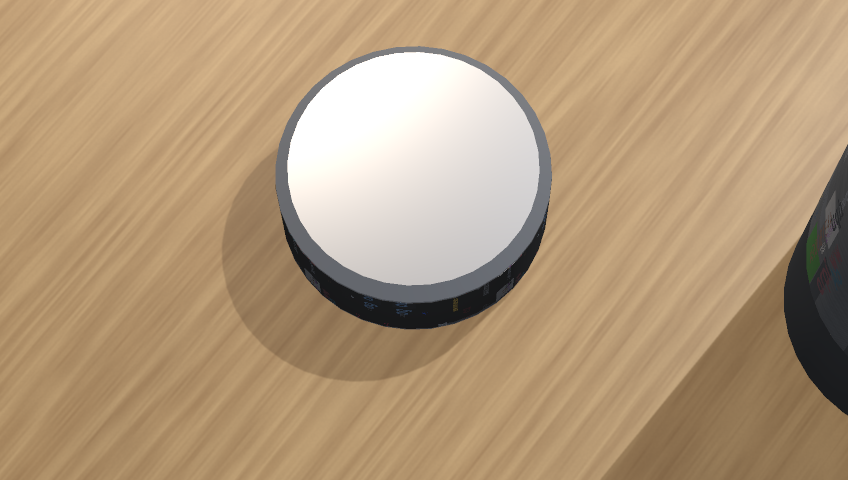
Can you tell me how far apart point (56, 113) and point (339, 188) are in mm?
109

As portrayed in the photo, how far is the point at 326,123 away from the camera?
0.592 meters

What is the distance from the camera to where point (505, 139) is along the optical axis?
59.0 cm

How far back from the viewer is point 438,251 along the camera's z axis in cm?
57.8

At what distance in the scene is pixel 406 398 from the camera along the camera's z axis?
59.8cm

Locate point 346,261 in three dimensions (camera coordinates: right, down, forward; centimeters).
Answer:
(-2.3, 0.6, 57.7)

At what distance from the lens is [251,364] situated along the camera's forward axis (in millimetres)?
602

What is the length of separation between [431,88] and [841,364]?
15.0cm

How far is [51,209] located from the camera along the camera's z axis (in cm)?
62.1

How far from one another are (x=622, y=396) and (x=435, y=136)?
99mm

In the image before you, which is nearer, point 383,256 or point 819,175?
point 383,256

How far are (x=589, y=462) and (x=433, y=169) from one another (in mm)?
102

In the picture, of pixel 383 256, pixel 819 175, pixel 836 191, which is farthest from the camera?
pixel 819 175

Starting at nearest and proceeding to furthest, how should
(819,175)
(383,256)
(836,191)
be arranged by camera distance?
(836,191) < (383,256) < (819,175)

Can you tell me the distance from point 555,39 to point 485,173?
0.076 meters

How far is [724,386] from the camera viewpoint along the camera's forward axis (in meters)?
0.599

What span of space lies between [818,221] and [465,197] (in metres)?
0.105

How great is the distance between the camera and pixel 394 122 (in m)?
0.592

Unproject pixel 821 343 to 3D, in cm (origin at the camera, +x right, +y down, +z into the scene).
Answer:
(11.9, 3.1, 57.4)

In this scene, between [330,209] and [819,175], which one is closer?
[330,209]

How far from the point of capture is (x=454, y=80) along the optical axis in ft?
1.960

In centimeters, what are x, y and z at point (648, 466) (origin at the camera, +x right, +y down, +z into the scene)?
(6.9, 6.9, 59.0)
